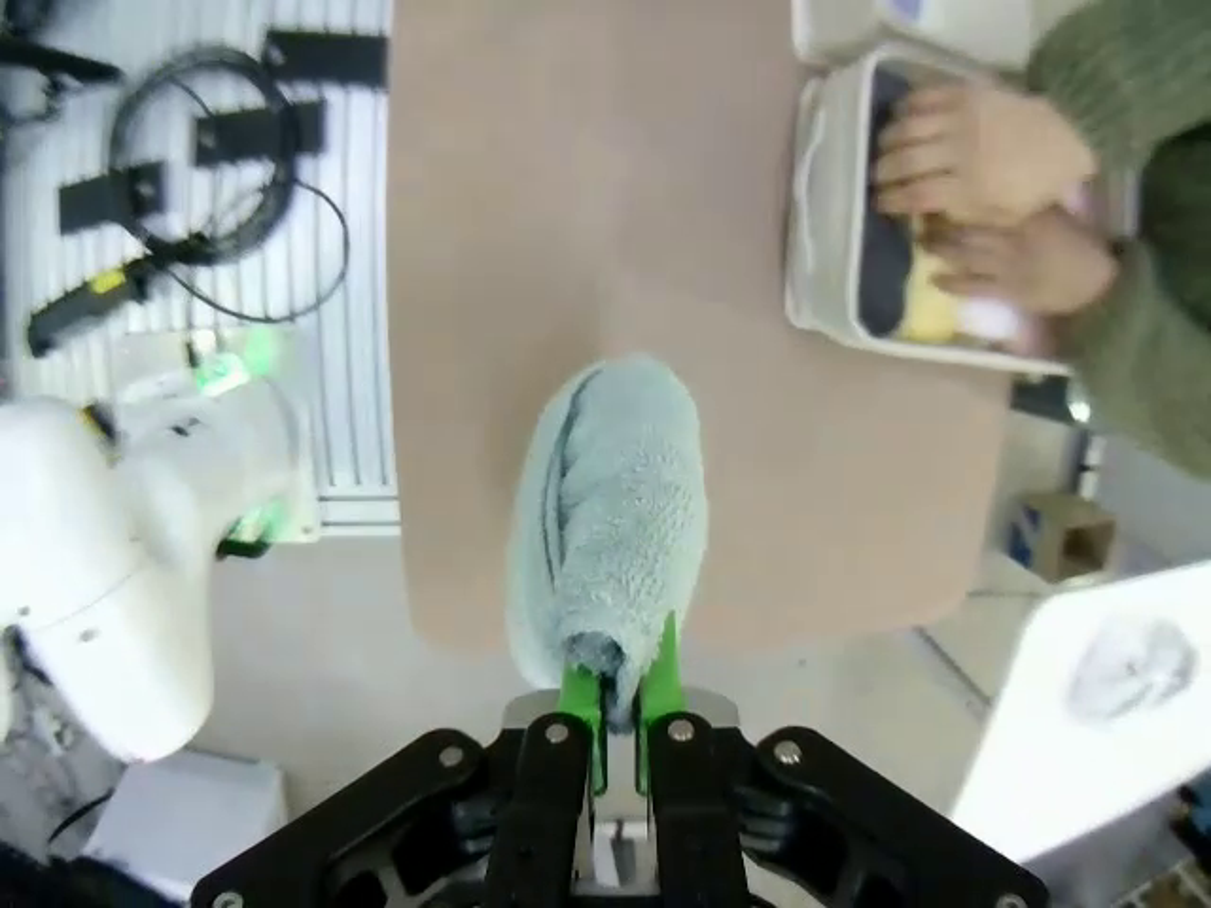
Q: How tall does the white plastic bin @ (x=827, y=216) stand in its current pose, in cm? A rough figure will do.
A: 12 centimeters
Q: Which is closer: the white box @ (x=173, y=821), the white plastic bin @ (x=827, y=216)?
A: the white plastic bin
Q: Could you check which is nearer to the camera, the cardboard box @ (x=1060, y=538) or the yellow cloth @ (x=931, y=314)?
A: the yellow cloth
